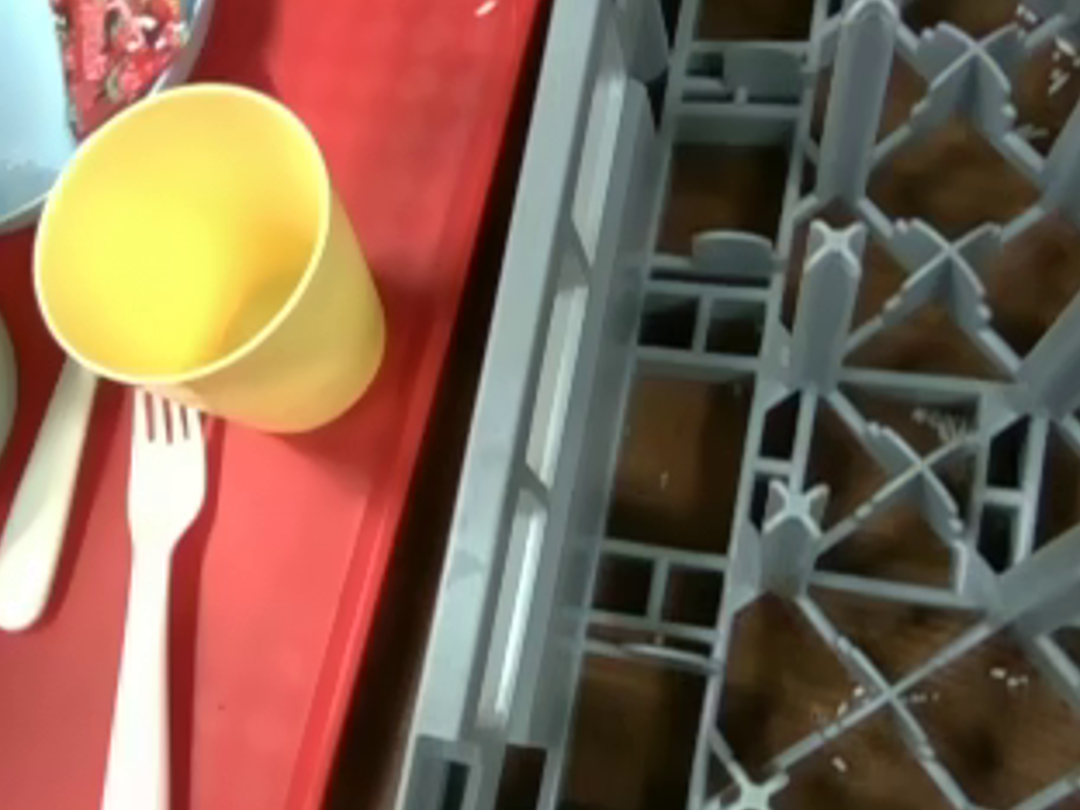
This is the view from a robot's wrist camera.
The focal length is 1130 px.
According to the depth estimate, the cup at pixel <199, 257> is 0.314 metres from the camera.
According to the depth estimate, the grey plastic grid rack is 0.292 metres from the camera.
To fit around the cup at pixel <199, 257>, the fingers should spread 0.087 metres.
